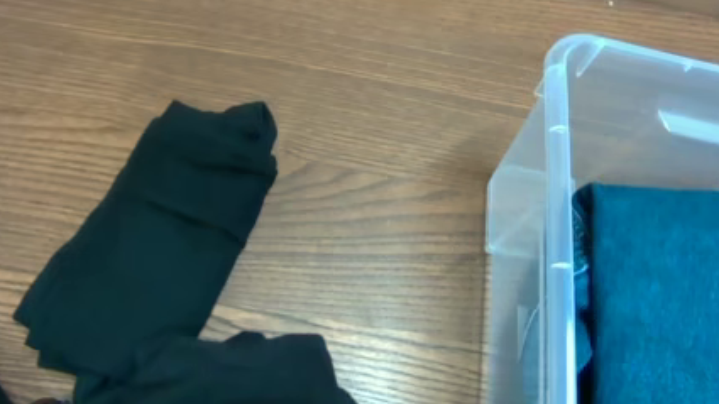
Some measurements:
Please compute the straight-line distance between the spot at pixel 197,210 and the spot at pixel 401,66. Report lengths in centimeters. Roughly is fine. Approximately 23 cm.
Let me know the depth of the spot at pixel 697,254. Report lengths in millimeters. Around 364 mm.
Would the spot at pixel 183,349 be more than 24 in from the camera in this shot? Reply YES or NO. NO
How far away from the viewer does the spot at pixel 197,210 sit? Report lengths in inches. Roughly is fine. 14 in, roughly.
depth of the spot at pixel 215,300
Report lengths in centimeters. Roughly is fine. About 35 cm from the camera.
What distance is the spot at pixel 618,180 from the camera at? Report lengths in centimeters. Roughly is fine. 43 cm from the camera.
